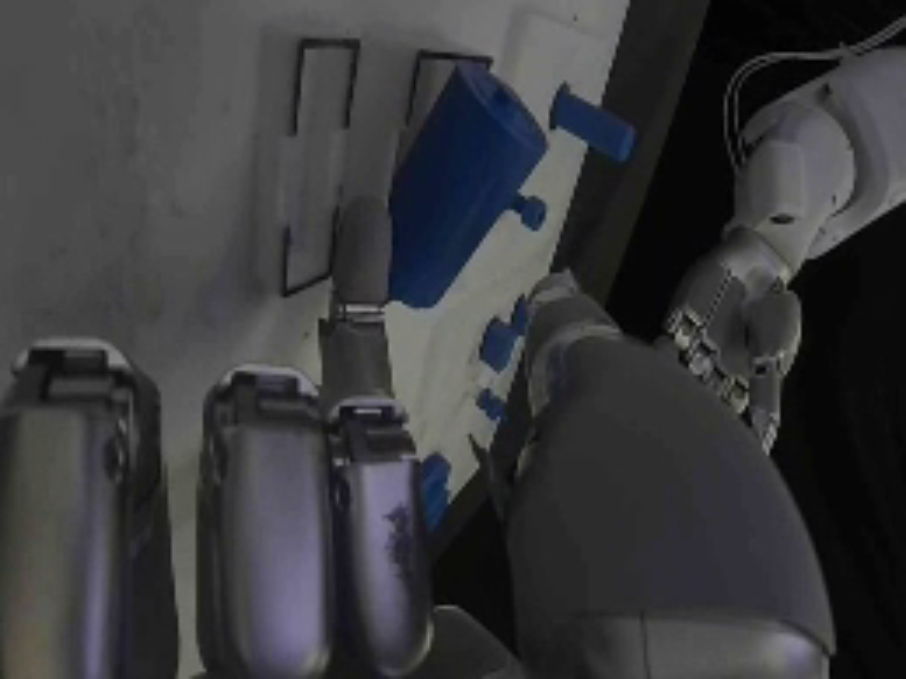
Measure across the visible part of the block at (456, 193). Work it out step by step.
Real size ~ 3.3 cm
Edge pixels: (402, 162), (498, 218)
Apparent size = sqrt((498 - 402)**2 + (218 - 162)**2) = 111 px
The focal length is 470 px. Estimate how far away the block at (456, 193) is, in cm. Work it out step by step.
Depth = focal length * real size / apparent size = 470 * 3.3 / 111 = 14.0 cm
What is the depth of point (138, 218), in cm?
9.0
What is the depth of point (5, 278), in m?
0.069
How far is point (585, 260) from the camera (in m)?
0.452
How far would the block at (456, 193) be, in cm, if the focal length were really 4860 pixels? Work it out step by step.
Depth = focal length * real size / apparent size = 4860 * 3.3 / 111 = 144.5 cm
